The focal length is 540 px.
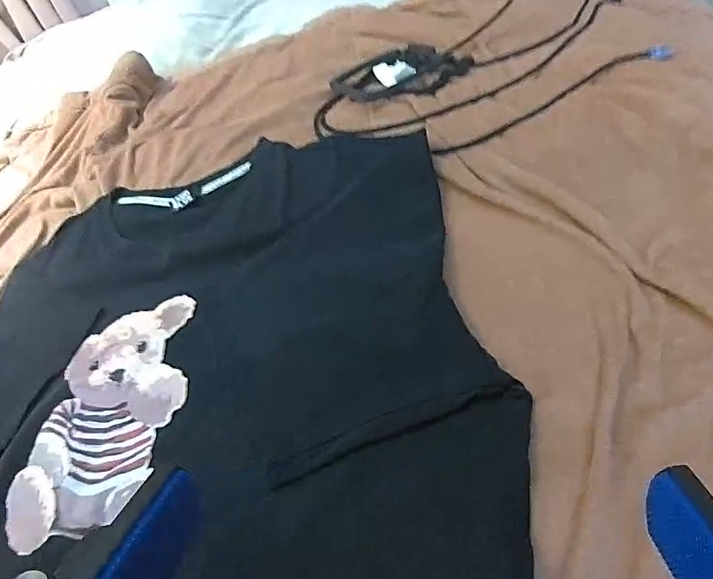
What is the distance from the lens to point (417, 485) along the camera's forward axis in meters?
0.262

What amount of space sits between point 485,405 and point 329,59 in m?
0.530

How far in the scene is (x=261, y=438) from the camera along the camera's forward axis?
1.052 ft

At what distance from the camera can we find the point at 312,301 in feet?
1.330

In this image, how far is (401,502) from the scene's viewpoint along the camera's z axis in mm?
257

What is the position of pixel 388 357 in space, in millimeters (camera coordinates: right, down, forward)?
(19, 41, 336)

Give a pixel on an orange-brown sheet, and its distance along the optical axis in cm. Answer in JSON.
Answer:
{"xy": [691, 252], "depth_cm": 32.2}

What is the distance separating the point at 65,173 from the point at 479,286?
621 mm

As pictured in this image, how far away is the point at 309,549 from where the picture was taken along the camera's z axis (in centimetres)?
25.3

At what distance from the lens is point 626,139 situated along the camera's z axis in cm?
42.2

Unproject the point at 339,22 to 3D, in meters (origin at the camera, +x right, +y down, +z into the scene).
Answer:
(-0.033, -0.389, 0.738)

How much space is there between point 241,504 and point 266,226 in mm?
259

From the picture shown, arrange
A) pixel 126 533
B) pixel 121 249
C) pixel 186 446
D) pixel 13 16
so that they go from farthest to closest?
pixel 13 16 → pixel 121 249 → pixel 186 446 → pixel 126 533

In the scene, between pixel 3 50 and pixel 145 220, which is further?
pixel 3 50

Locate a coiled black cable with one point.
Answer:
[430, 78]

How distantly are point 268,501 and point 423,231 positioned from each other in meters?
0.232

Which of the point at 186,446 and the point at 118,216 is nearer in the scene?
the point at 186,446

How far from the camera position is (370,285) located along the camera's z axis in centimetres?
39.6

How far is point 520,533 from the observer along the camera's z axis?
0.223 meters
